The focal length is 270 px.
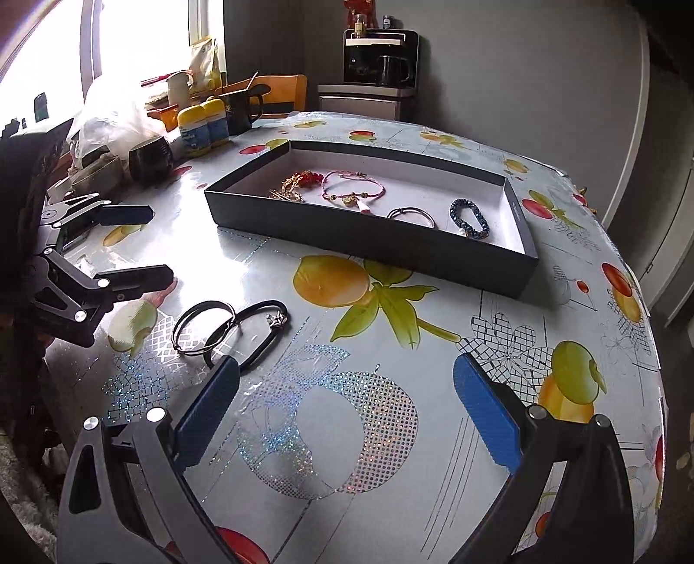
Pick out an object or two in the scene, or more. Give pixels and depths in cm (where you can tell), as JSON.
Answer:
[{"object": "black pitcher", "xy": [243, 111], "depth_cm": 52.6}, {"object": "charm", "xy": [260, 334], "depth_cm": 16.1}, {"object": "blue beaded bracelet", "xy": [469, 218]}, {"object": "dark shallow box", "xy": [369, 243], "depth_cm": 19.9}, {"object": "silver bangle", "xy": [411, 216]}, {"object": "pink bracelet", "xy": [354, 189]}]

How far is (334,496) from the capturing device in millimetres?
95

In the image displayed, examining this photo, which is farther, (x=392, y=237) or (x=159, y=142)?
(x=159, y=142)

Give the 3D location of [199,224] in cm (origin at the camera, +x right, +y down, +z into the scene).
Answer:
(-15.8, -6.6, 25.7)

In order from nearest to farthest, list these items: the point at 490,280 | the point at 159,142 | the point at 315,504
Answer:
the point at 315,504 → the point at 490,280 → the point at 159,142

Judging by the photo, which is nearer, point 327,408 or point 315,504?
point 315,504

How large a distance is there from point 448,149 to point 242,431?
54.7 cm

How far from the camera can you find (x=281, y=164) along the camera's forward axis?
32.7cm

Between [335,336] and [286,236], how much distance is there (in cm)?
10.7

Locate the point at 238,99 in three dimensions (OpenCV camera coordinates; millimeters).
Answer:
(-257, -450, 497)

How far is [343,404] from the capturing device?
13.0 cm

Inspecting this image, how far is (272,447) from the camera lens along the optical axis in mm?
112

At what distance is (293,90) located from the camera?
0.685 metres

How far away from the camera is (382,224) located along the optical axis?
182mm

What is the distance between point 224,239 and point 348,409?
0.191m

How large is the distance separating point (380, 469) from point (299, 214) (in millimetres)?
181

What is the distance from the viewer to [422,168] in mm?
296

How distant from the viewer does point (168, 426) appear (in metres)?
0.060
